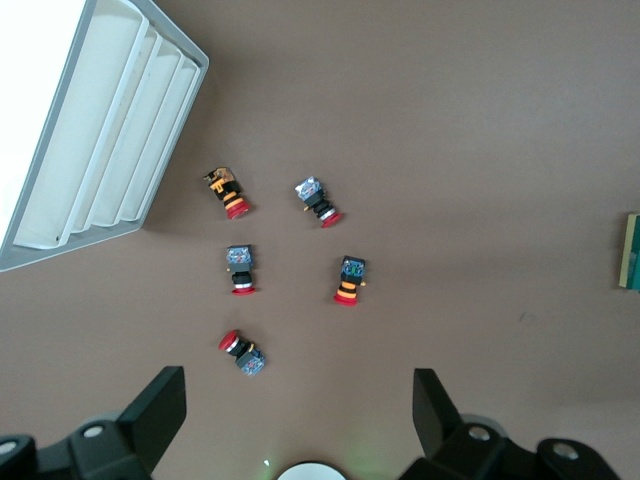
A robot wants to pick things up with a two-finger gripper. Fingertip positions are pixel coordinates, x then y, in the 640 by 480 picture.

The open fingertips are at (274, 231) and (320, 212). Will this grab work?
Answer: No

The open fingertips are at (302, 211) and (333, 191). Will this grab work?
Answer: Yes

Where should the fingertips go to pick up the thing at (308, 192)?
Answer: [[304, 211], [332, 191]]

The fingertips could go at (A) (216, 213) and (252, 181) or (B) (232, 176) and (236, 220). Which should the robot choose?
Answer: A

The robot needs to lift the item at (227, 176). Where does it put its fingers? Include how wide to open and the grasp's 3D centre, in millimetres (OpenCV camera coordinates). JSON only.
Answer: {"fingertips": [[208, 193], [252, 193]], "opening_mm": 70, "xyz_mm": [-145, -80, 608]}

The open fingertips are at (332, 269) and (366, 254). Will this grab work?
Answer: Yes

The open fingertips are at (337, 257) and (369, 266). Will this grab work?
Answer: Yes

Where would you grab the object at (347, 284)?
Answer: [[333, 275], [369, 283]]

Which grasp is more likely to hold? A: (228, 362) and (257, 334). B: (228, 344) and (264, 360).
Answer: A

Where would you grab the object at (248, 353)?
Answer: [[232, 360], [256, 339]]

